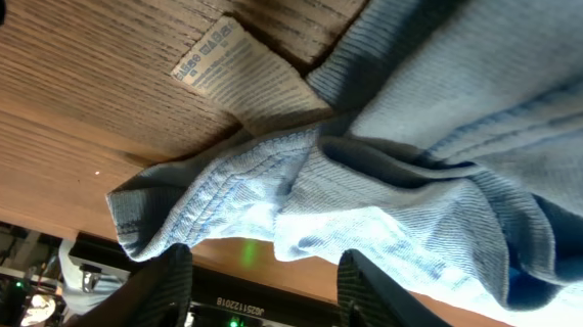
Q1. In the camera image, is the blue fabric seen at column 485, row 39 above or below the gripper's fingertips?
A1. above

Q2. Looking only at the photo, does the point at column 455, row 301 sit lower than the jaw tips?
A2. yes

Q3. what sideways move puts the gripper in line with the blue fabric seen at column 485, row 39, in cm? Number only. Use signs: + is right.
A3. 3.7

